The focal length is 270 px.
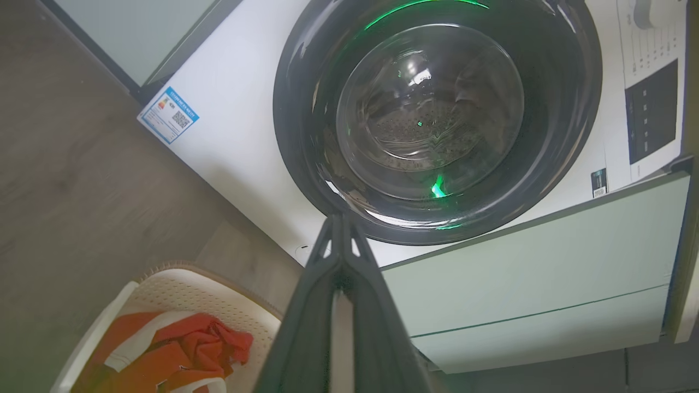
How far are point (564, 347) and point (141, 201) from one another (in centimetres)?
133.0

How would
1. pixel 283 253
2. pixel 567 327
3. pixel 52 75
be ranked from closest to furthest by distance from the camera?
1. pixel 52 75
2. pixel 283 253
3. pixel 567 327

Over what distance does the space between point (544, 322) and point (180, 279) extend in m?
0.996

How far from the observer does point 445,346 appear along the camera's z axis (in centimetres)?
98.0

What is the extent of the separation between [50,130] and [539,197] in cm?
82.4

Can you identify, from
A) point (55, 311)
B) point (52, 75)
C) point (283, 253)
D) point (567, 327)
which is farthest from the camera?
point (567, 327)

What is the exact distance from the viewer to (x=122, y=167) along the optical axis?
1.576 feet

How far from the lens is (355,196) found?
528 mm

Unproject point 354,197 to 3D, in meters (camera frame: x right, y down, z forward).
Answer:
(0.014, 0.020, 0.528)

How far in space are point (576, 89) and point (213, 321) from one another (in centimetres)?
65.5

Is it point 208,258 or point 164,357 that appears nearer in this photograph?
point 164,357

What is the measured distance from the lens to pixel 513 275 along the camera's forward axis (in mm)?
686

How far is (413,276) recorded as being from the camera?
73.1cm

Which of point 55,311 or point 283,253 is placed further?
point 283,253

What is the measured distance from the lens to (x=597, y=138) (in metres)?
0.434

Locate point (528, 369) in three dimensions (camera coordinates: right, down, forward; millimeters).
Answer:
(762, 766, 1087)

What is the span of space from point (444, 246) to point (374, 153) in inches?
11.90

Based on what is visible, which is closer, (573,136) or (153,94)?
(573,136)

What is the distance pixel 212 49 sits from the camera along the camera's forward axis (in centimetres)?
41.6

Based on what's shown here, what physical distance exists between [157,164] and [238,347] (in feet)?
1.269

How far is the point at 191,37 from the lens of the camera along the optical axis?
41.3cm

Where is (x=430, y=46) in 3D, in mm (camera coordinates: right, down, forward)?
(118, -202, 381)

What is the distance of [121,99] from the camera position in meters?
0.526
